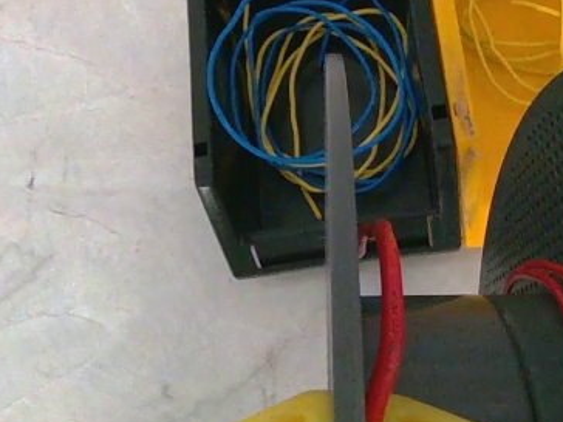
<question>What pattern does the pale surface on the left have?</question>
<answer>Marbled</answer>
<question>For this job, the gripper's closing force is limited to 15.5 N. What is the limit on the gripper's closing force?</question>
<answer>15.5 N</answer>
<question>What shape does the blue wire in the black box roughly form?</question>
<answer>Circle</answer>
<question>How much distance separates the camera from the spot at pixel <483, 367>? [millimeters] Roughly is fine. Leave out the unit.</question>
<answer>123</answer>
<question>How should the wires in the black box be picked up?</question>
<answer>Grip the whole bundle gently and lift slowly so the strands don't tangle or snag.</answer>
